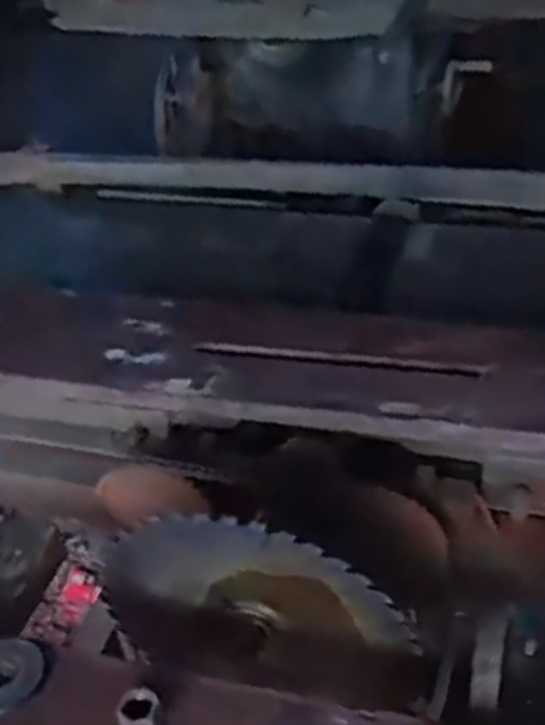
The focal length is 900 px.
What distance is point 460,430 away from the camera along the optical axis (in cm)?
96.7

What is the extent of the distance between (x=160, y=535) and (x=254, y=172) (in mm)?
890

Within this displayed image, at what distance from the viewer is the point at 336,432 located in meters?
1.046

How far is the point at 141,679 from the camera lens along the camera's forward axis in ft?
2.478

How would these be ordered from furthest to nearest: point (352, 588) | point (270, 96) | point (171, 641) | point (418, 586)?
1. point (270, 96)
2. point (418, 586)
3. point (171, 641)
4. point (352, 588)

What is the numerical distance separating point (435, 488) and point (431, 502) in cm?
2.0

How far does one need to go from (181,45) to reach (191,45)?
26 mm

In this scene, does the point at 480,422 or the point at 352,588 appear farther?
the point at 480,422

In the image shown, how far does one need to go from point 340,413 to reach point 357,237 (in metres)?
0.586

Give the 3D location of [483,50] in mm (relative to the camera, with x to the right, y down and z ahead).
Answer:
(469, -692, 2016)

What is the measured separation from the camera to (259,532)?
0.771 metres

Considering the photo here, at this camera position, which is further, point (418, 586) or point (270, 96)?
point (270, 96)

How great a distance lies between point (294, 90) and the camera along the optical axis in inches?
78.39

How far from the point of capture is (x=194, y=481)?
1.017 metres

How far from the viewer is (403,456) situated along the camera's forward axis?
1.029 metres

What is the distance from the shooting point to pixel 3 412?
1.177 metres

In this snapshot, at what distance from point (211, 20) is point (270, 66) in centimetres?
15.8

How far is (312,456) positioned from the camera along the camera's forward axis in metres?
0.998

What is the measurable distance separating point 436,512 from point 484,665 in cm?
23.3

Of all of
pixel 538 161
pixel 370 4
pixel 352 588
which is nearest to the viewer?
pixel 352 588

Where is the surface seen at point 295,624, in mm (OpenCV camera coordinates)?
(22, 248, 837)

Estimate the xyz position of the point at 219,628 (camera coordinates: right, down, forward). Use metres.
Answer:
(-0.054, 0.270, 0.895)

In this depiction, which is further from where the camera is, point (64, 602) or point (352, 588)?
point (64, 602)
